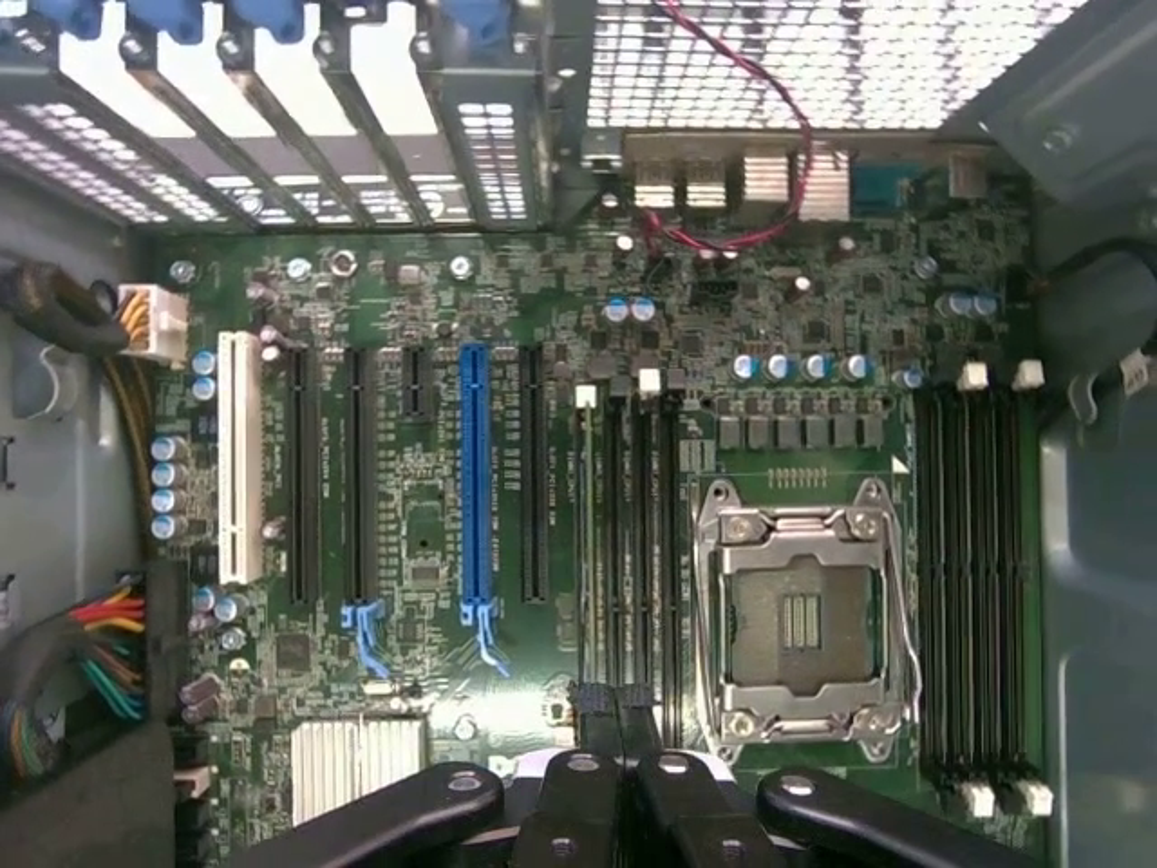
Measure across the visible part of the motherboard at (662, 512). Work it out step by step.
True size ~ 31.7 cm
Edges: (154, 520), (1032, 507)
Size in the image = sqrt((1032 - 154)**2 + (520 - 507)**2) = 878 px
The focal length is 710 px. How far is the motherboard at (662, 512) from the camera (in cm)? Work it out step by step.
Distance = focal length * true size / size in the image = 710 * 31.7 / 878 = 25.6 cm
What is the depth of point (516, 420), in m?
0.258
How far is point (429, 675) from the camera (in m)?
0.256
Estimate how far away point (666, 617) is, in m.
0.256
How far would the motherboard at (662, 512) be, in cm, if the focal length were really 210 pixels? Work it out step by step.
Distance = focal length * true size / size in the image = 210 * 31.7 / 878 = 7.6 cm
